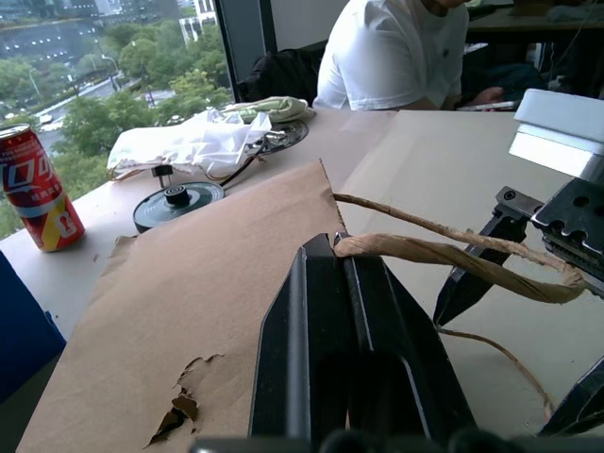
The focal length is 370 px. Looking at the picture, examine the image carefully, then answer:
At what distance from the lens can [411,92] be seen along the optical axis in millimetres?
842

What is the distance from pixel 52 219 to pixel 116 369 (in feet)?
1.188

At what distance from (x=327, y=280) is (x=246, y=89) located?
0.925 m

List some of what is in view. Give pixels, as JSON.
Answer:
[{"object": "cord handle", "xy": [452, 255]}]

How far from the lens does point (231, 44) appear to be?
100.6 centimetres

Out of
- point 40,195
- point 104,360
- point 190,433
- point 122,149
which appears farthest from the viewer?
point 122,149

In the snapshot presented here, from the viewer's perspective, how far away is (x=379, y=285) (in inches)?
2.71

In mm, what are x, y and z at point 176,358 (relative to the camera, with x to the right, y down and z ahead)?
(-45, 46, 134)

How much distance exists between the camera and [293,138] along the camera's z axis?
25.99 inches

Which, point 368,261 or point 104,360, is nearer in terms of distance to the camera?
point 368,261

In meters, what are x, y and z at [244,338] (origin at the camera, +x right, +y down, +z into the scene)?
(-0.019, 0.037, 0.128)

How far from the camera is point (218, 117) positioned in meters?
0.660

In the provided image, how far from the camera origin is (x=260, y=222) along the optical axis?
18.8 centimetres

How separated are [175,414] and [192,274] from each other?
0.230 feet

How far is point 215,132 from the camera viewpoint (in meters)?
0.584

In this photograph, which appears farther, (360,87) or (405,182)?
(360,87)

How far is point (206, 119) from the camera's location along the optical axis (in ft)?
2.147

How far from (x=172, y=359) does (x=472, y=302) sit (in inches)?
6.79
